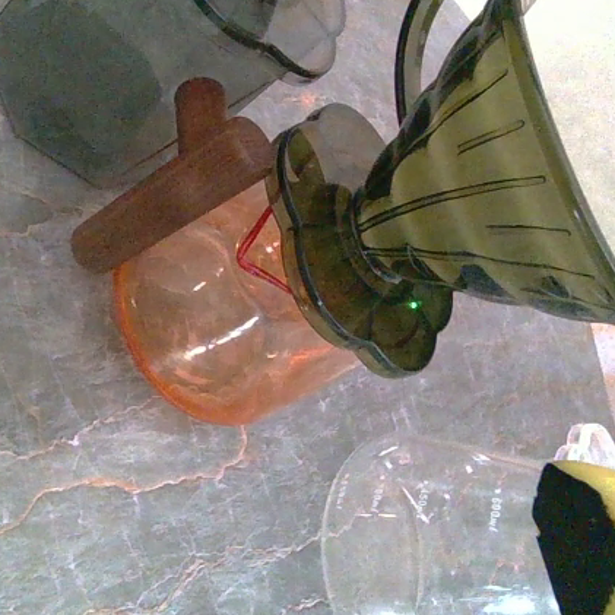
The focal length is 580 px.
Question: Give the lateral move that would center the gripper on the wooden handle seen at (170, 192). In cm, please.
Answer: 2.5cm to the left, more or less.

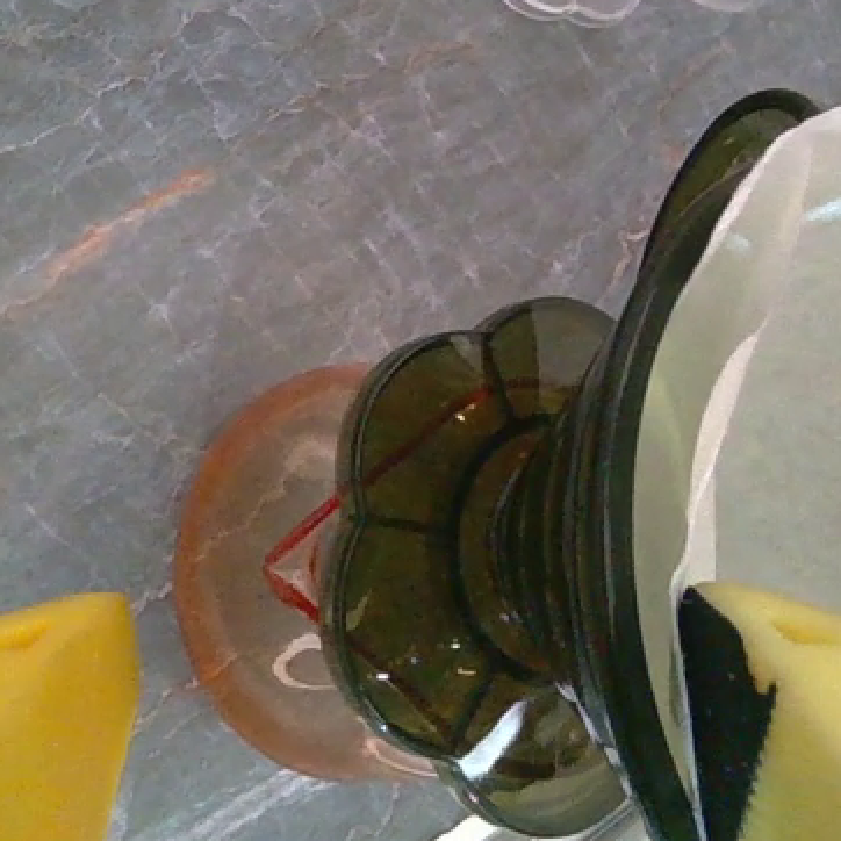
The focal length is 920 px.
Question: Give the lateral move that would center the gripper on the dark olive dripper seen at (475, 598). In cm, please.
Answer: 1.3cm to the right, more or less.

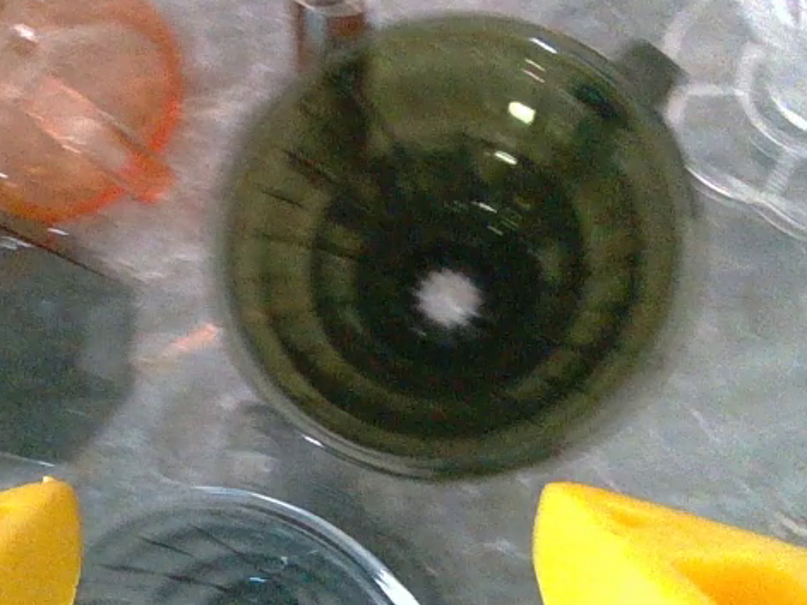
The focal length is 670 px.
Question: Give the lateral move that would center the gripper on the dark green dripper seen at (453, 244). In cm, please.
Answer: 4.9cm to the right, more or less.

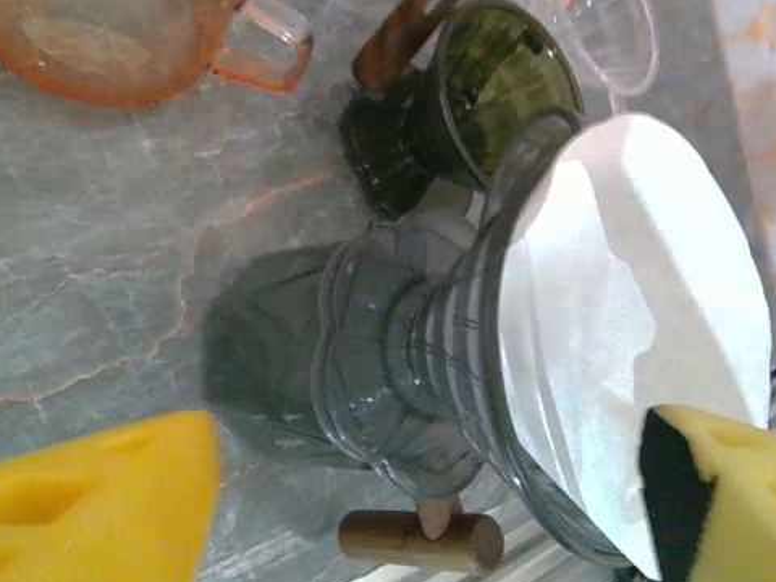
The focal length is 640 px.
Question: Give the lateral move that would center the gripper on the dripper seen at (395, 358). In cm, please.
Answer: 1.0cm to the left, more or less.

